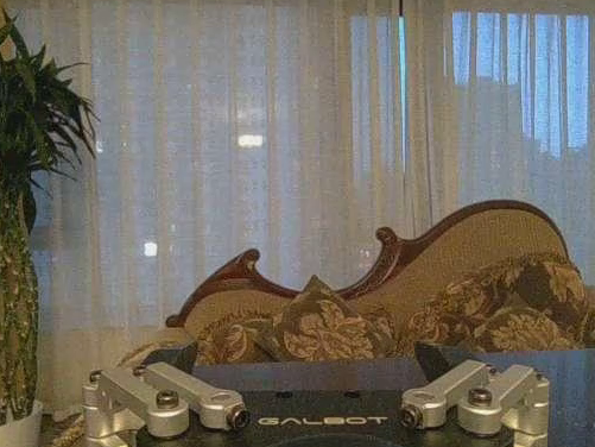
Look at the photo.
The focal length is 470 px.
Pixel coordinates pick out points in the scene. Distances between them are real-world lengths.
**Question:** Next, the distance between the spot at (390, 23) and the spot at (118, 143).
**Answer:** That's roughly 1.6m.

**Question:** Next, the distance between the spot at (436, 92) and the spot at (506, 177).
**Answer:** That's roughly 0.6m.

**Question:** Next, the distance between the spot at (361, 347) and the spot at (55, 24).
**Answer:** That's roughly 2.2m.

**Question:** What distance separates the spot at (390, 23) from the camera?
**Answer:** 2.6m from the camera.

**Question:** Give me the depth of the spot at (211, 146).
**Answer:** Maybe 2.5m.

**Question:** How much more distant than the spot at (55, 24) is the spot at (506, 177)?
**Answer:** Close to 0.4m.

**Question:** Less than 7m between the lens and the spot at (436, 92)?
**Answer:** Yes

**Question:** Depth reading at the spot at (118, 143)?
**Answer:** Depth: 2.4m.

